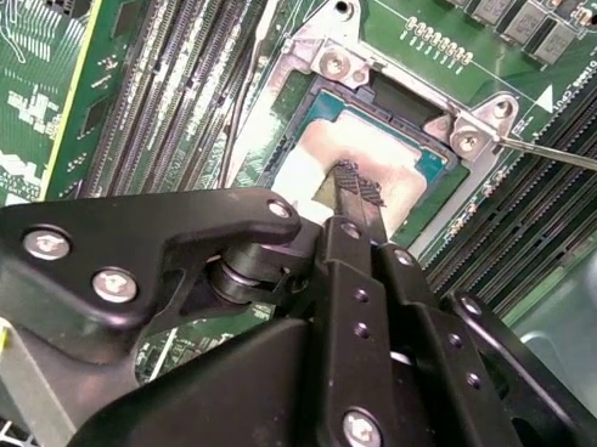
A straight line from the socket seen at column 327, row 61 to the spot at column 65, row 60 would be 79 mm long.
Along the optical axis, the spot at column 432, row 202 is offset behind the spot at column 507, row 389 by 61 mm.
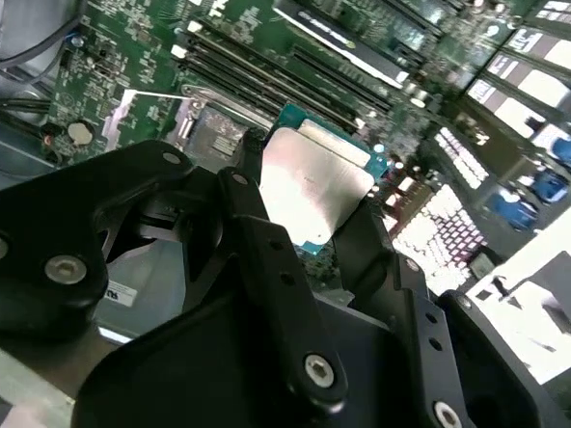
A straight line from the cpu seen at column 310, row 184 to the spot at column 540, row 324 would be 468 mm long.
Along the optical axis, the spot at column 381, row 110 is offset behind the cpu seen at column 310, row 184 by 155 mm.
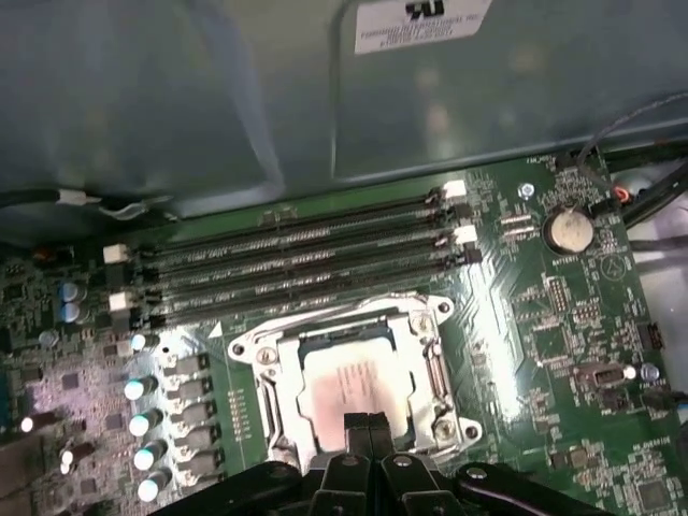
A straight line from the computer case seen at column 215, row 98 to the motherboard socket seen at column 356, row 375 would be 122 mm long.
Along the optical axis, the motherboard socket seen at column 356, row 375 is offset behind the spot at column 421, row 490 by 87 mm.
